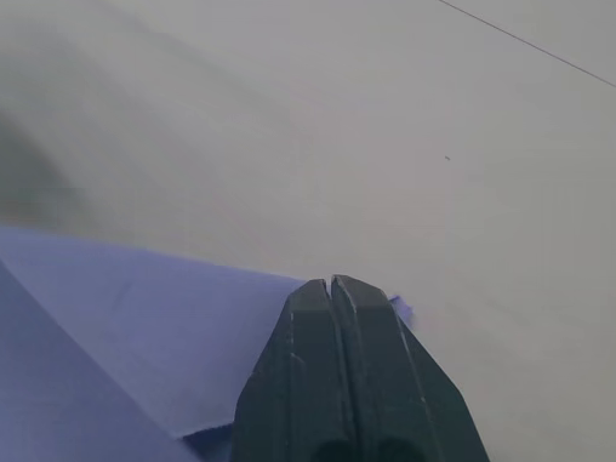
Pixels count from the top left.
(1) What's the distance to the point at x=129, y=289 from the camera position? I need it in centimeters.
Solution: 10.2 centimeters
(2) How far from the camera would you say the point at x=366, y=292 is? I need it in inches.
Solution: 3.2 inches
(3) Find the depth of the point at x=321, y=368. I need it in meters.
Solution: 0.066 meters
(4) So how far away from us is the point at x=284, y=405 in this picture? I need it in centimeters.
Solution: 6.1 centimeters
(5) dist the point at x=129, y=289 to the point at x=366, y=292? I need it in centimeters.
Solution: 5.3 centimeters
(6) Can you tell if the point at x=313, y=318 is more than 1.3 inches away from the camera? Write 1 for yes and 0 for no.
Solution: 1
